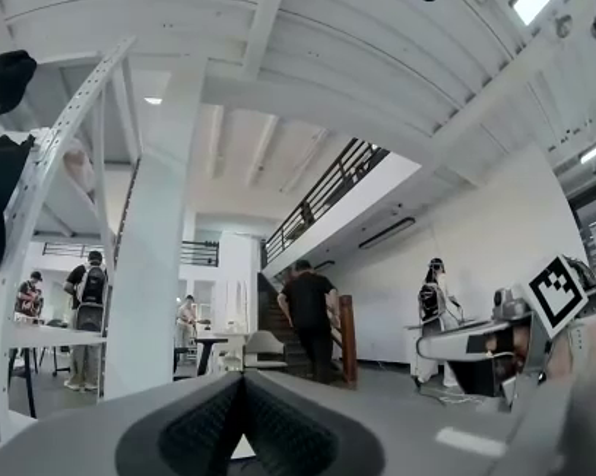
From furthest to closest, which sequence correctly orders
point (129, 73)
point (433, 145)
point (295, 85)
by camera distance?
point (433, 145), point (295, 85), point (129, 73)

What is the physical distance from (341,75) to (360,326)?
459.2 centimetres

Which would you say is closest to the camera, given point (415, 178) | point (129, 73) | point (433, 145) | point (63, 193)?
point (63, 193)

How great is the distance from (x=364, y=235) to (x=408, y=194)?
1.390 m

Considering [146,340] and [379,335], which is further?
[379,335]

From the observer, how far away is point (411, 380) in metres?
2.784

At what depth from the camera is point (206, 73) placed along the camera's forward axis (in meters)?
1.265

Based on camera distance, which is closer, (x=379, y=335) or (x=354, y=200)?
(x=354, y=200)

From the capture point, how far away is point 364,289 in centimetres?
479.6

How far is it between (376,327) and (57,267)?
802.4cm

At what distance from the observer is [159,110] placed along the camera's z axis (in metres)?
0.931

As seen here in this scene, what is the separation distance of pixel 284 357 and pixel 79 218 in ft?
7.748

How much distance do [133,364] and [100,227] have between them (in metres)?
0.484

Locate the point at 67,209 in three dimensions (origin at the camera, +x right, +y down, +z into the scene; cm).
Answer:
(-74.7, -12.5, 48.7)

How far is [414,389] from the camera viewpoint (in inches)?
93.83

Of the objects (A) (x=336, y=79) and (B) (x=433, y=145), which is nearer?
(A) (x=336, y=79)

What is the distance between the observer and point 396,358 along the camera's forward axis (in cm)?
377.2

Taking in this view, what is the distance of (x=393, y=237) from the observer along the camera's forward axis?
4343mm

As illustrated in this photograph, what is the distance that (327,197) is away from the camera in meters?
4.542

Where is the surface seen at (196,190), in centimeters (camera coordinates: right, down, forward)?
(-312.3, -157.4, 641.5)

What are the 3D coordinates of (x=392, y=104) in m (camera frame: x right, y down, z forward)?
(0.917, -1.247, 1.951)

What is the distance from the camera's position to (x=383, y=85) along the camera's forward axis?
1763mm

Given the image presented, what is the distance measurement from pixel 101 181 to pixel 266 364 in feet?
7.685
